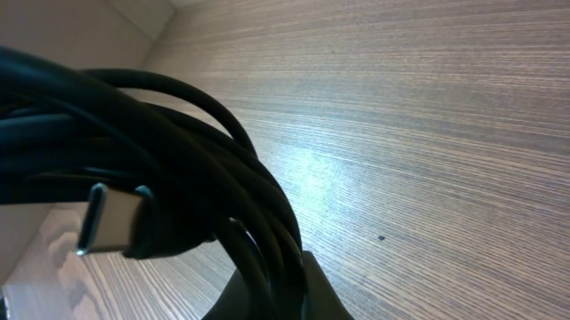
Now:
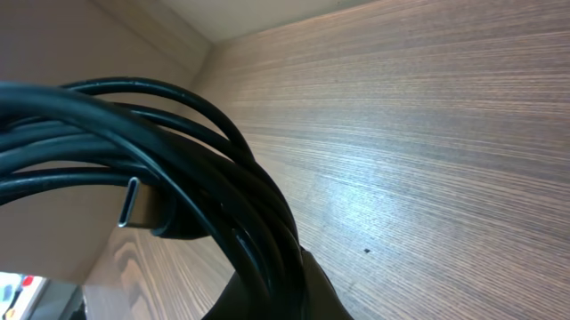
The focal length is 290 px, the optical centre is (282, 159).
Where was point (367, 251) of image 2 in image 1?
[382, 238]
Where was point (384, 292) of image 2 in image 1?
[405, 283]
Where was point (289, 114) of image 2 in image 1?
[276, 86]
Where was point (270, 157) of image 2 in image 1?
[253, 134]
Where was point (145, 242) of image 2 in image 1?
hidden
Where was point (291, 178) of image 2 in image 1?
[282, 157]
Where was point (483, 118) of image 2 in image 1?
[512, 94]
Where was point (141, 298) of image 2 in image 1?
[86, 297]
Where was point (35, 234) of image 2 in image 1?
out of view
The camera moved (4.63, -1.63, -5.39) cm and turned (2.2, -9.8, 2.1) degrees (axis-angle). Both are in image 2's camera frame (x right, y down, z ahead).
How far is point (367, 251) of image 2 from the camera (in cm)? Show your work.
Match in image 1: (382, 238)
Lens distortion: small
Without the rotation = (382, 238) rotated by (-2.2, 9.8, -2.1) degrees = (447, 252)
Disparity in x = 447 − 367 = 80 px
Pixels from centre = 447 − 282 = 165 px
Depth = (focal length × move right − pixels from centre × move ahead) / disparity = (290 × 4.63 − 165 × (-5.39)) / 80 = (1342.7 − (-889.35)) / 80 = 2232.05 / 80 = 27.9 cm
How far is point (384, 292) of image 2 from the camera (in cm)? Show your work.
Match in image 1: (405, 283)
Lens distortion: small
Without the rotation = (405, 283) rotated by (-2.2, 9.8, -2.1) degrees = (477, 303)
Disparity in x = 477 − 384 = 93 px
Pixels from centre = 477 − 282 = 195 px
Depth = (focal length × move right − pixels from centre × move ahead) / disparity = (290 × 4.63 − 195 × (-5.39)) / 93 = (1342.7 − (-1051.05)) / 93 = 2393.75 / 93 = 25.7 cm
